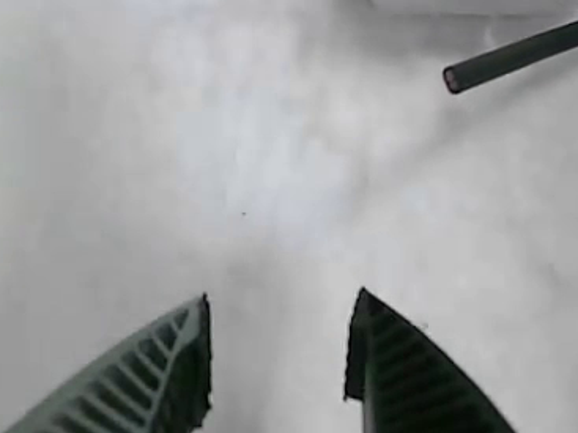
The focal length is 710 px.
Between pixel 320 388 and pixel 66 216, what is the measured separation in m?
0.08

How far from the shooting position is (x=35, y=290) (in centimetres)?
18.4

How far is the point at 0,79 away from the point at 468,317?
5.51 inches

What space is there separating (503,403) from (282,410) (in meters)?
0.05

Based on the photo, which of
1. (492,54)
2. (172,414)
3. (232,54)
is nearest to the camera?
(172,414)

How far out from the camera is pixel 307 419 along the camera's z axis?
6.41 inches

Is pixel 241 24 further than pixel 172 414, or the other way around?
pixel 241 24

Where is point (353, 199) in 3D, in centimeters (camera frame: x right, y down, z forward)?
(1.5, -0.4, 16.7)

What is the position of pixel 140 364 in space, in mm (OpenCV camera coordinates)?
(-22, 22, 107)

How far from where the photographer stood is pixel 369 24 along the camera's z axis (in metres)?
0.17

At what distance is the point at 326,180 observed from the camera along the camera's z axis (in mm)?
169

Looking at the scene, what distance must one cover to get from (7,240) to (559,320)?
13.8 centimetres

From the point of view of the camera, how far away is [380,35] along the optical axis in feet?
0.56

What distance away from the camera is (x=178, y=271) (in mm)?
175

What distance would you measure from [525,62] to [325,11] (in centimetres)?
5.6

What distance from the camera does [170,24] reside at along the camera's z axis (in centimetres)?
18.5

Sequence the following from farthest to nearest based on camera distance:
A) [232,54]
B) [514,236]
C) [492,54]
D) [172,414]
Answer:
1. [232,54]
2. [514,236]
3. [492,54]
4. [172,414]

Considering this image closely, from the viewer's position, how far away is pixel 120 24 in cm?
18.9

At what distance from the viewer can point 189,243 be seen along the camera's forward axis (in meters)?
0.18

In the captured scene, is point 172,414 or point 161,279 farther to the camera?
point 161,279

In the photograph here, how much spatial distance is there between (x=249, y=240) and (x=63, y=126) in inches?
2.44

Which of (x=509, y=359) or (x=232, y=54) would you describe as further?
(x=232, y=54)

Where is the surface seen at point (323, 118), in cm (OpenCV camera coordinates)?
(0.8, -2.4, 17.1)
